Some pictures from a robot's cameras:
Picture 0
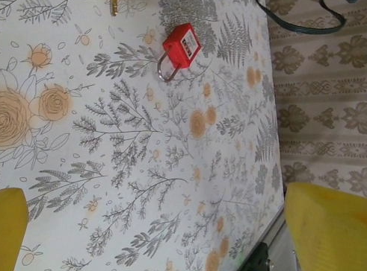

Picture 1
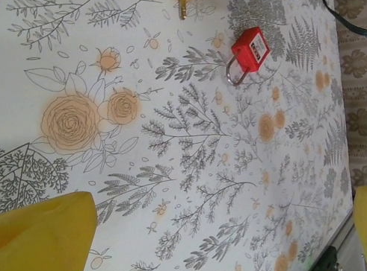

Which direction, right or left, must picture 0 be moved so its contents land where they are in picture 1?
right
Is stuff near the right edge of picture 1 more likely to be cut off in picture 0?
no
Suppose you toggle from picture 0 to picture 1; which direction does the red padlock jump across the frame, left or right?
right
